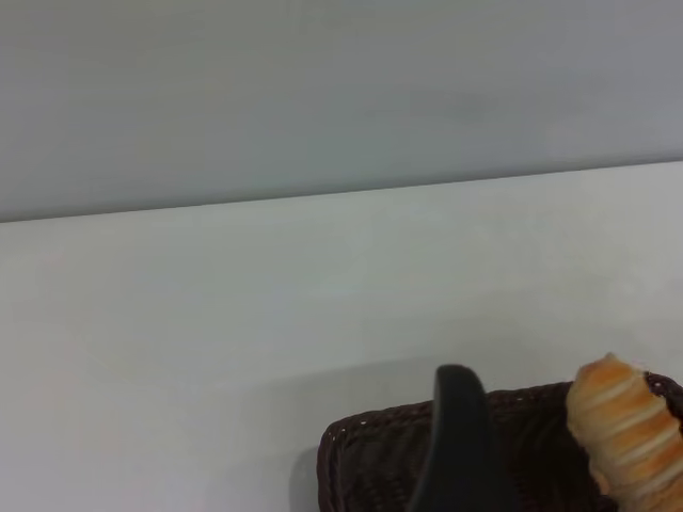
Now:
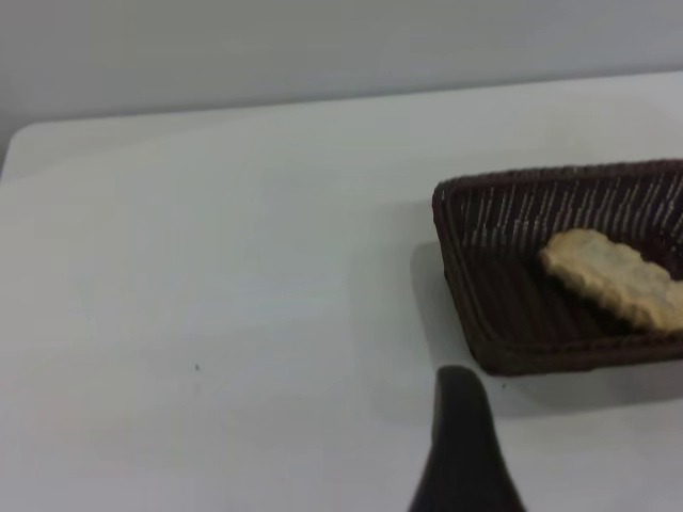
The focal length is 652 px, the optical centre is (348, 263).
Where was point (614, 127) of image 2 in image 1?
[534, 261]
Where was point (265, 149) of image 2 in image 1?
[101, 292]
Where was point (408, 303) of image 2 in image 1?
out of view
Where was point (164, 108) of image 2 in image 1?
out of view
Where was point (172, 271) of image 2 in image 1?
out of view
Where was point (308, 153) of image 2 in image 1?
[161, 297]
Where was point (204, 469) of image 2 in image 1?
out of view
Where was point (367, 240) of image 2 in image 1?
[233, 447]
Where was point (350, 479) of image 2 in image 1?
out of view
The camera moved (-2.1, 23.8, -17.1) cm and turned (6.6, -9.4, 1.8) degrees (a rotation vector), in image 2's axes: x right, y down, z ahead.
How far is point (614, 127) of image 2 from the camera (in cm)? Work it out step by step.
Match in image 1: (534, 261)
Lens distortion: small
With the camera's turn undone = (534, 261) rotated by (-6.6, 9.4, -1.8) degrees = (659, 331)
Shift in y = 331 - 127 = 204 px
Pixels from centre = 331 - 263 = 68 px
Depth = (focal length · move down - pixels from centre · move ahead) / shift = (652 · 23.8 - 68 · (-17.1)) / 204 = (15517.6 - (-1162.8)) / 204 = 16680.4 / 204 = 81.8 cm
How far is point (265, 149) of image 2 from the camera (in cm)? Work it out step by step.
Match in image 1: (101, 292)
Lens distortion: small
With the camera's turn undone = (101, 292) rotated by (-6.6, 9.4, -1.8) degrees = (217, 371)
Shift in y = 371 - 149 = 222 px
Pixels from centre = 371 - 263 = 108 px
Depth = (focal length · move down - pixels from centre · move ahead) / shift = (652 · 23.8 - 108 · (-17.1)) / 222 = (15517.6 - (-1846.8)) / 222 = 17364.4 / 222 = 78.2 cm
